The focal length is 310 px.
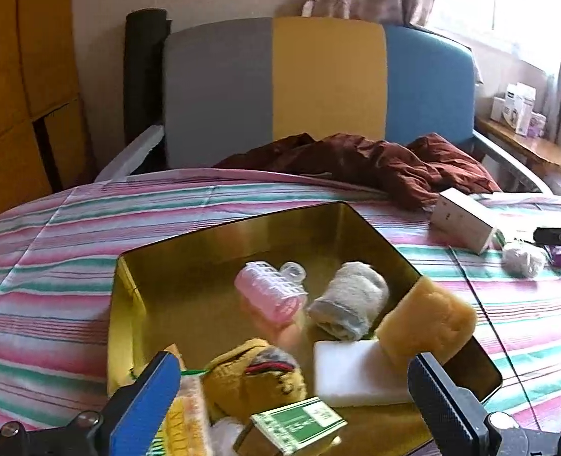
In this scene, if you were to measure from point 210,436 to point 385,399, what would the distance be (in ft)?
0.421

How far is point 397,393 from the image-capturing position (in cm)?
19.2

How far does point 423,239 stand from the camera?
401 millimetres

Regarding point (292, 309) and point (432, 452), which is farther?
point (292, 309)

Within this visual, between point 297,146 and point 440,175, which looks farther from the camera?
point 297,146

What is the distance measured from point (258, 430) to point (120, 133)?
1.454 m

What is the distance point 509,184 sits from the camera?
1414 millimetres

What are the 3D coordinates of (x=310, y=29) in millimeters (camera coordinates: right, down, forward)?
(91, -671, 877)

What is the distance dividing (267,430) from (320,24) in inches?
43.13

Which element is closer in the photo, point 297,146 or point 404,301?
point 404,301

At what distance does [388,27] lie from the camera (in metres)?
0.880

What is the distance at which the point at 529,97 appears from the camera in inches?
37.17

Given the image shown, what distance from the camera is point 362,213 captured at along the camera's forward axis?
451 millimetres

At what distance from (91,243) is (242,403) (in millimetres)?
370

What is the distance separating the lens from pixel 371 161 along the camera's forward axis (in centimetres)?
47.5

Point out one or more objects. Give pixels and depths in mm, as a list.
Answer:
- rolled grey cloth [351,300]: 255 mm
- cracker packet [182,454]: 139 mm
- shiny gold tin tray [240,238]: 356 mm
- green-and-white small box [295,431]: 141 mm
- ribbed pink hair roller [271,293]: 277 mm
- smooth white foam block [355,373]: 210 mm

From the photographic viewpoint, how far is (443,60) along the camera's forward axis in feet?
2.928

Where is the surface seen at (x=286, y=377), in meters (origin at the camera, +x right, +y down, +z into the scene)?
(0.003, 0.094, 0.178)
